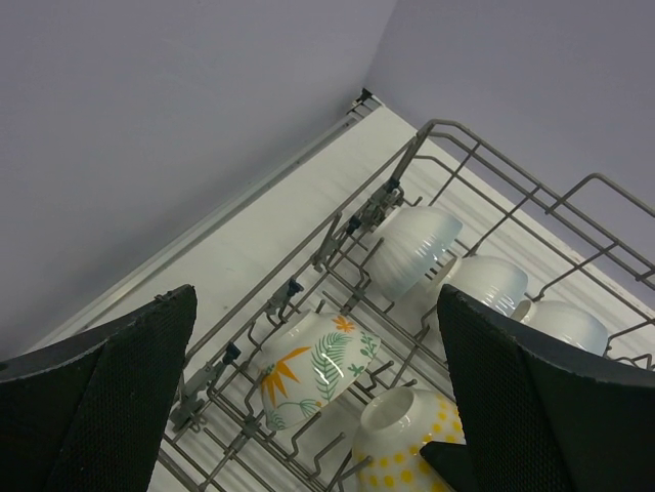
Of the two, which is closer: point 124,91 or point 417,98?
point 124,91

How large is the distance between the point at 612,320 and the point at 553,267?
0.369ft

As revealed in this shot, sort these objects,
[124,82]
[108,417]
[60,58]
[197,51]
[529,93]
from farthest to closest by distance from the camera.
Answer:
[529,93] → [197,51] → [124,82] → [60,58] → [108,417]

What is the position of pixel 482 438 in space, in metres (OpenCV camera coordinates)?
(0.039, 0.049, 0.103)

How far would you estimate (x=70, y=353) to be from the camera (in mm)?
86

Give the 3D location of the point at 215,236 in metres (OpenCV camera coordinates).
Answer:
(-0.142, -0.015, 0.477)

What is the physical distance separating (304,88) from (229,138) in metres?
0.135

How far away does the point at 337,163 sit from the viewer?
59.5 cm

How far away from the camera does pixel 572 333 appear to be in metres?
0.373

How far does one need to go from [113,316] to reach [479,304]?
39.7cm

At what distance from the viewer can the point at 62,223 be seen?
0.356 meters

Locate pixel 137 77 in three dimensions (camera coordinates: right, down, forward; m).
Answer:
(-0.158, -0.138, 0.318)

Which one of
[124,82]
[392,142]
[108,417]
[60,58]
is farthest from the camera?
[392,142]

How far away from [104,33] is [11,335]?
0.999 feet

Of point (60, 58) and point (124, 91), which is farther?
point (124, 91)

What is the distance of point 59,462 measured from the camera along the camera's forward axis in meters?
0.078

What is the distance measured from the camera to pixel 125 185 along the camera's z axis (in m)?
0.388

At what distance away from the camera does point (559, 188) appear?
62.0 cm

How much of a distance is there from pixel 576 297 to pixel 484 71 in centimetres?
36.3

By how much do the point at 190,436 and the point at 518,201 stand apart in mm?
582

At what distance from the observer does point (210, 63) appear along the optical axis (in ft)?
1.216

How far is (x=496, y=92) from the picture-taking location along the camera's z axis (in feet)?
1.946

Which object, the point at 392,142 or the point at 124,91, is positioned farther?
the point at 392,142
